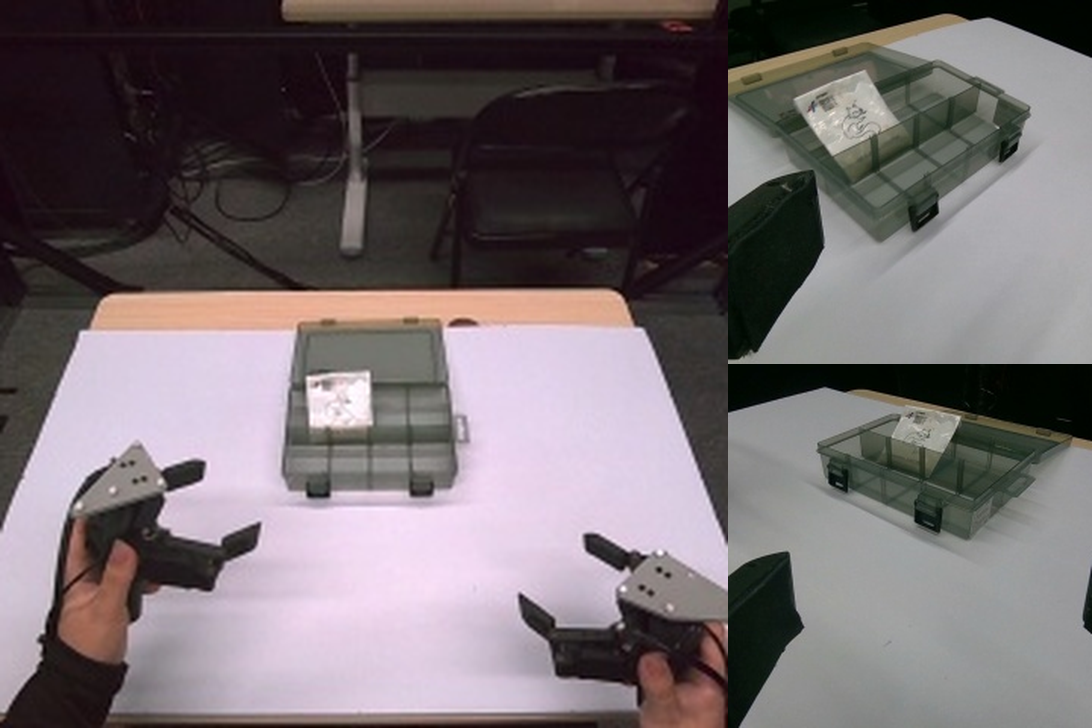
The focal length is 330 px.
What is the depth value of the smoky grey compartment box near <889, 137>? Approximately 289 mm.
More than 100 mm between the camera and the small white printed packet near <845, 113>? Yes.
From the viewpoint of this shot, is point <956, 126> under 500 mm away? Yes.
